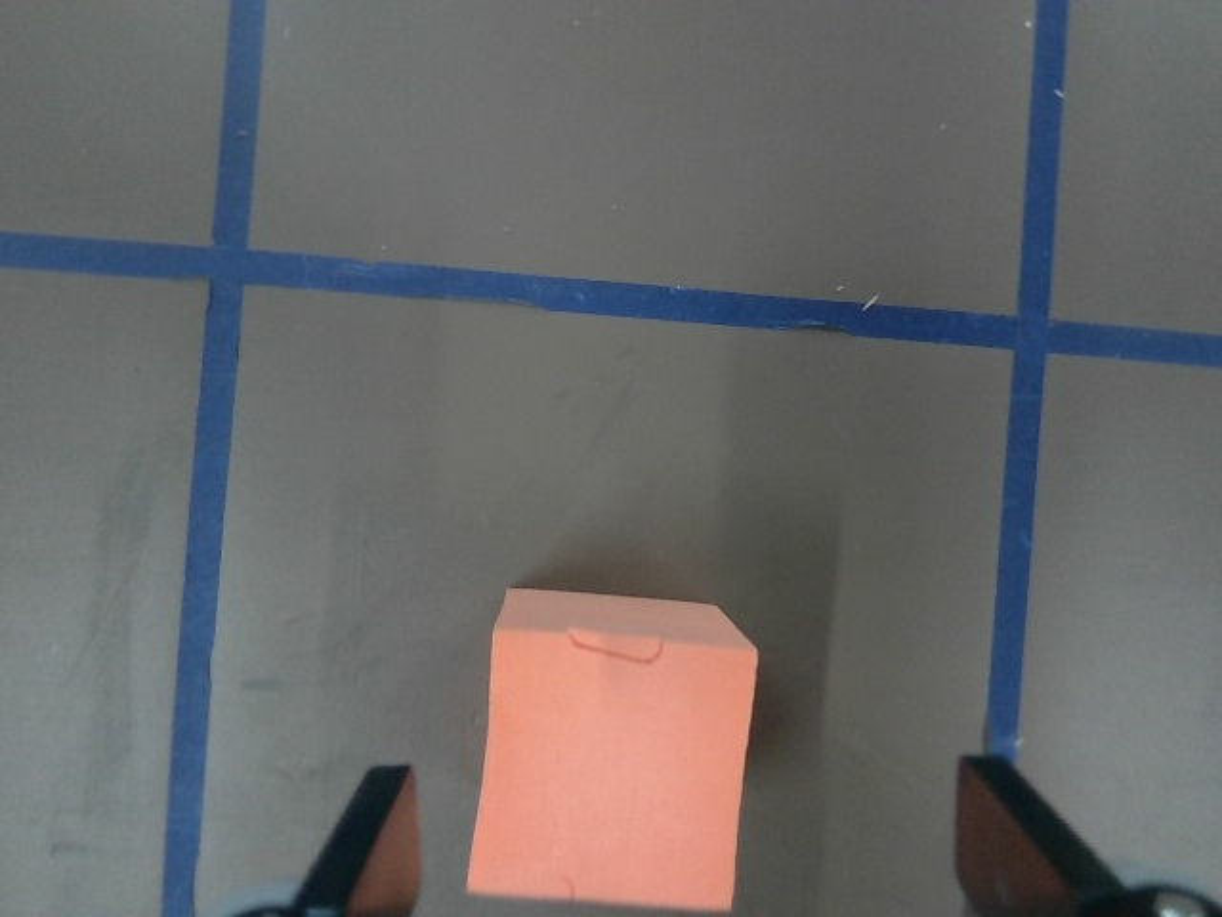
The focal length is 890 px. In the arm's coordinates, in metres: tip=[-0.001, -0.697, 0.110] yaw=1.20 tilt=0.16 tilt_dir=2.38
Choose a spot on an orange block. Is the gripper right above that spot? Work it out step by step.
Orange block: pixel (621, 698)
Where the gripper would land: (658, 724)
Offset right in the image ≈ -0.008 m
Offset up in the image ≈ 0.007 m
Image right, in the arm's axes = (cos(yaw), sin(yaw)) = (cos(1.20), sin(1.20)) = (0.362, 0.932)
Image up, in the arm's axes = (-sin(yaw), cos(yaw)) = (-0.932, 0.362)
Move = offset right * image right + offset up * image up = -0.008 * (0.362, 0.932) + 0.007 * (-0.932, 0.362) = (-0.009, -0.005) m
New position = tip + move = (-0.001, -0.697) + (-0.009, -0.005) = (-0.010, -0.702) m
Length of the move = sqrt((-0.009)^2 + (-0.005)^2) = 0.010 m
Lined up (within 0.02 m)? 0.010 < 0.02, so yes
